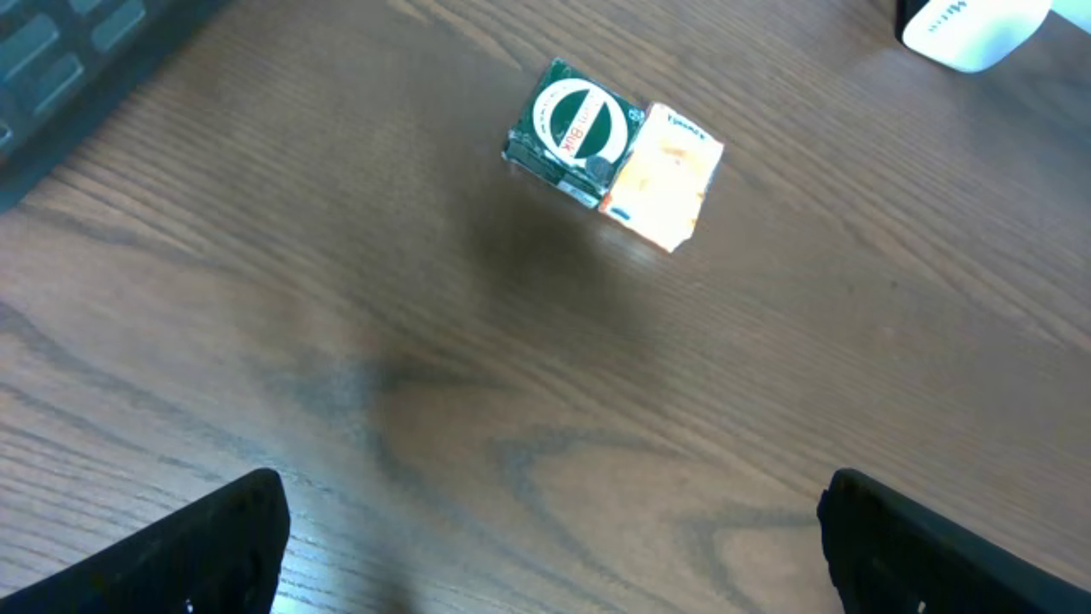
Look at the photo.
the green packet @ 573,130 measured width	0.06 metres
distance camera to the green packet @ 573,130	0.31 metres
